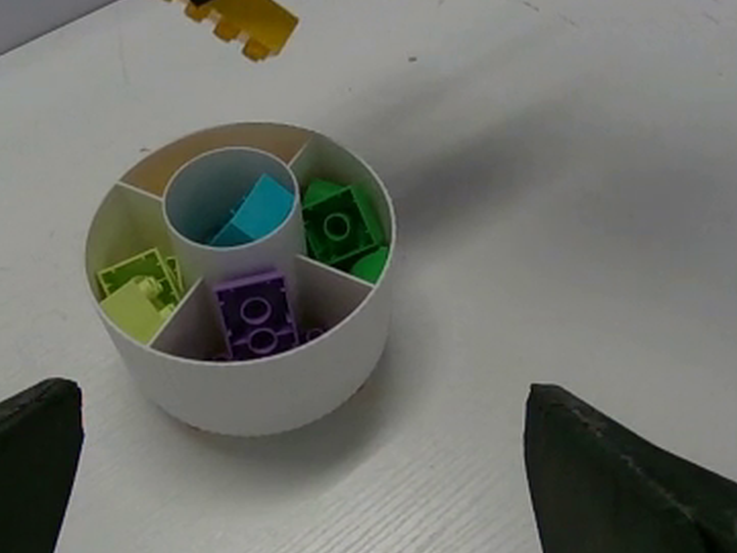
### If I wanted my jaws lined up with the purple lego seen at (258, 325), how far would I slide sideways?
Close to 2.7 centimetres left.

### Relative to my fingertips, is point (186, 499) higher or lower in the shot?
In the shot, point (186, 499) appears lower than the fingertips.

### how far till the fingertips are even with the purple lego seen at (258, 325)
Approx. 13.9 centimetres.

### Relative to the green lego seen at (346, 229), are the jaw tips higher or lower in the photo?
In the photo, the jaw tips appear lower than the green lego seen at (346, 229).

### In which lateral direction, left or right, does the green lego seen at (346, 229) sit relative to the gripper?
Right, as far as I can tell.

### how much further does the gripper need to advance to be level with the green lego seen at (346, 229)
Around 20.5 centimetres forward.

